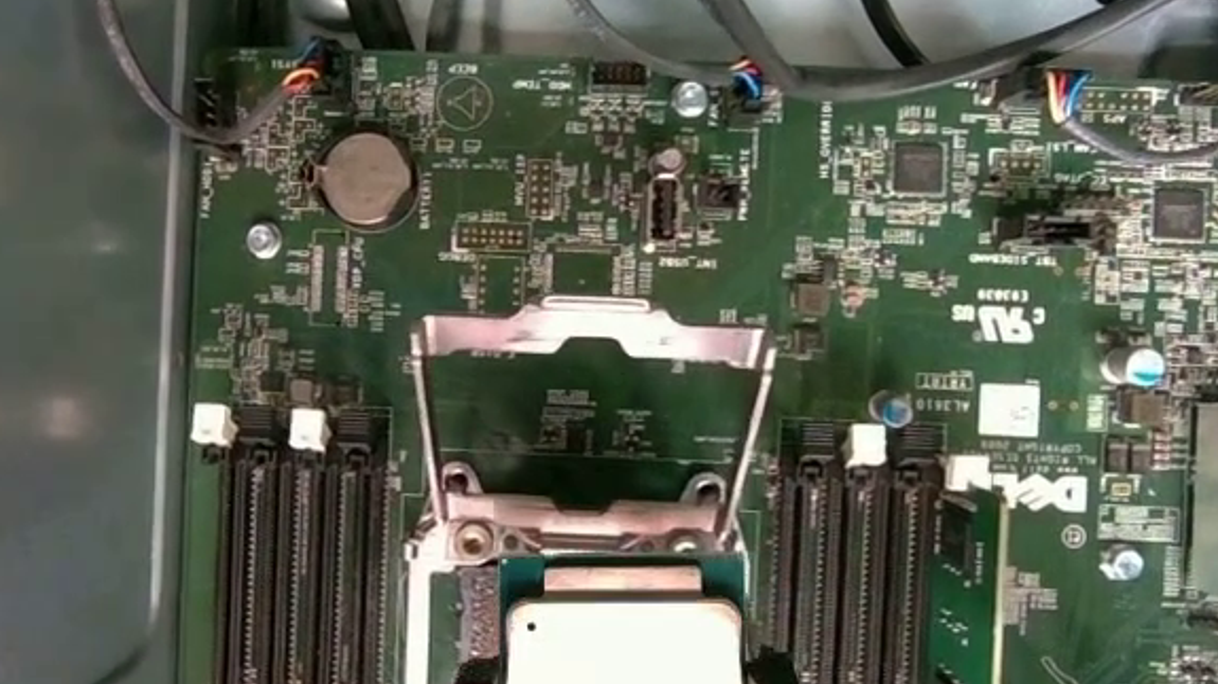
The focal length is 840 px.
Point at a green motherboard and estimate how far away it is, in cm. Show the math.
Location: (988, 299)
Edge pixels: (196, 413), (1193, 441)
Apparent size = √((1193 - 196)² + (441 - 413)²) = 997 px
Actual size ≈ 21.7 cm
Depth = focal length × actual size / apparent size = 840 × 21.7 / 997 = 18.3 cm
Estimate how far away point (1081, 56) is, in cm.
19.8
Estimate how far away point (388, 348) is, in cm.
18.9
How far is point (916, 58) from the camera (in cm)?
18.9
